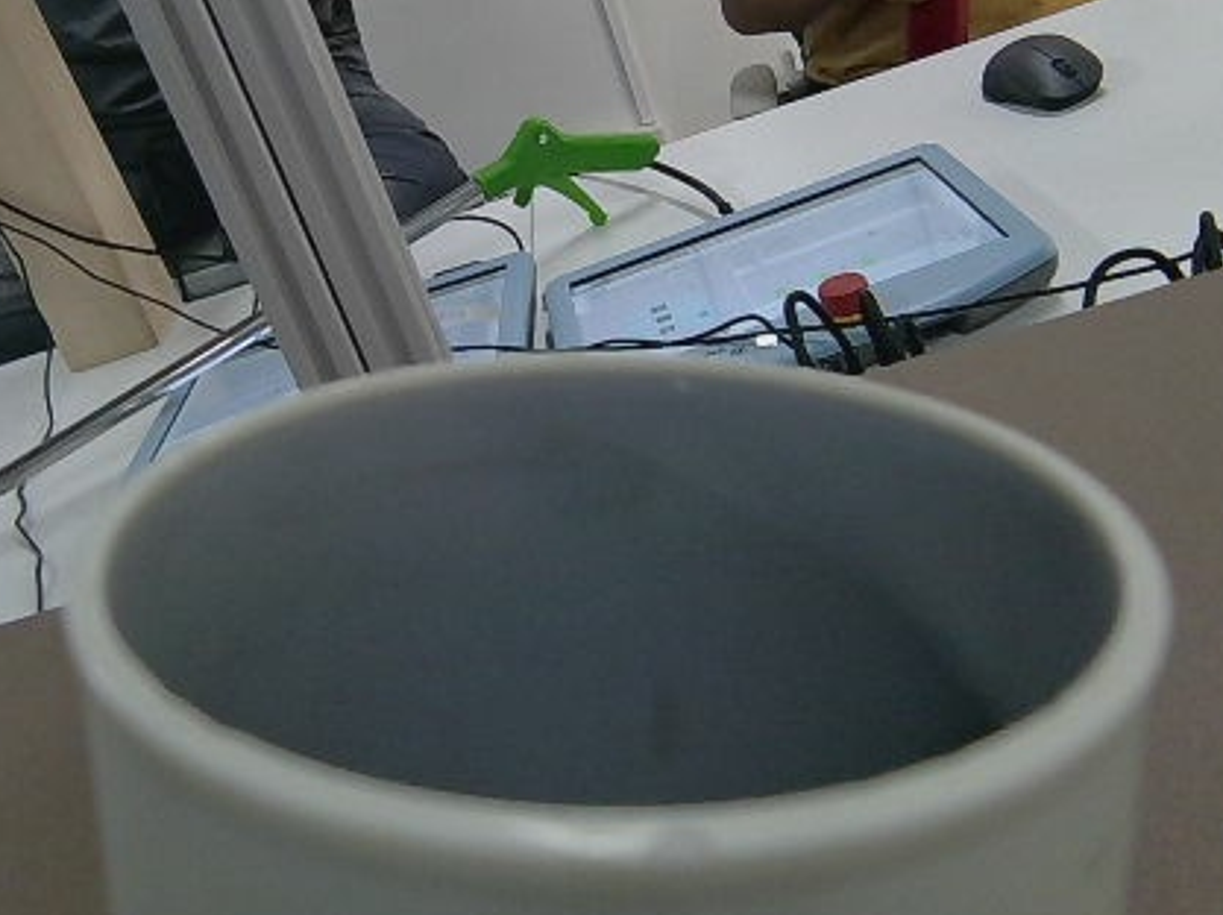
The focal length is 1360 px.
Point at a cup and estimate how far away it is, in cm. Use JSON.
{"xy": [538, 667], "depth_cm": 14.8}
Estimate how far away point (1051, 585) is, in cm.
11.9
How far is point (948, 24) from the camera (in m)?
1.319
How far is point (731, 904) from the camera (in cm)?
7.8
